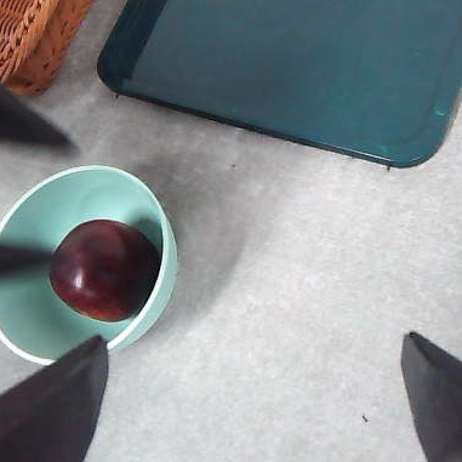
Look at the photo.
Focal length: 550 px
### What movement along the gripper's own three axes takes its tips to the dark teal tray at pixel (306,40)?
right by 37 millimeters, up by 50 millimeters, forward by 306 millimeters

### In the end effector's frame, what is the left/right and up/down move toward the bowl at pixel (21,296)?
left by 138 millimeters, down by 87 millimeters

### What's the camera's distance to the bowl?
approx. 324 millimeters

